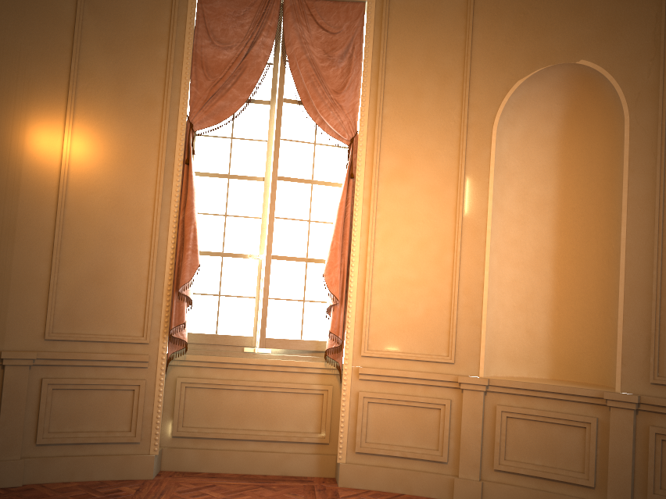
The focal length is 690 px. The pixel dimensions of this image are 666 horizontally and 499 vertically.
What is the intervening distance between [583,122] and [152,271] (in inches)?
133

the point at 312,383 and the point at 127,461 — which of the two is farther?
the point at 312,383

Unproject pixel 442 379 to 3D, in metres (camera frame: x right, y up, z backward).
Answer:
(0.79, -0.94, -4.97)

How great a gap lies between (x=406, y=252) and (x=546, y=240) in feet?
3.54

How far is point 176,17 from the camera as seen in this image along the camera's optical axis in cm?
529

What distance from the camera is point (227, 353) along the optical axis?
539cm

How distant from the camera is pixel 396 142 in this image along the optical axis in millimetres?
5298

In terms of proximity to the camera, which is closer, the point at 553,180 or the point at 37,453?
the point at 37,453

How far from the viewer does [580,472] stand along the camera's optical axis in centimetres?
449

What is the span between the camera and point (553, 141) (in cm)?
527

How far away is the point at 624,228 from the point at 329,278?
6.87ft

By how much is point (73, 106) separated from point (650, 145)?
12.9 feet

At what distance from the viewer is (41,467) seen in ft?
15.6

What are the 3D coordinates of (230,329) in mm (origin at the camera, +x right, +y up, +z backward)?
(-794, -629, -5429)

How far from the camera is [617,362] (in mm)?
4415

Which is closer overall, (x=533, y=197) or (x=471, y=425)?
(x=471, y=425)

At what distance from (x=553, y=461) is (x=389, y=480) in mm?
1183

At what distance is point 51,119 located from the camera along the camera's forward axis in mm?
4916

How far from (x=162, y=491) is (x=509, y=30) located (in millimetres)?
4099

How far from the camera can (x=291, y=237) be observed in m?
5.44

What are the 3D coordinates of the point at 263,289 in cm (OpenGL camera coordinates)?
(-53, -31, -534)
